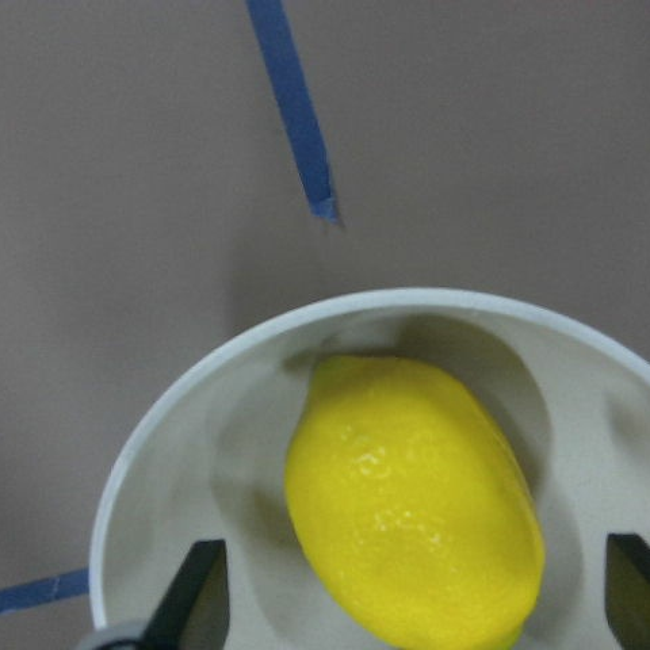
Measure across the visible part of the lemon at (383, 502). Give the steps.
Physical span ~ 6.4 cm
Endpoints: (286, 502), (532, 502)
Apparent span = 532 - 286 = 246 px
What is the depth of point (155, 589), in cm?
16.2
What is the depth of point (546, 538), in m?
0.205
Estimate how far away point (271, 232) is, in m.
0.193
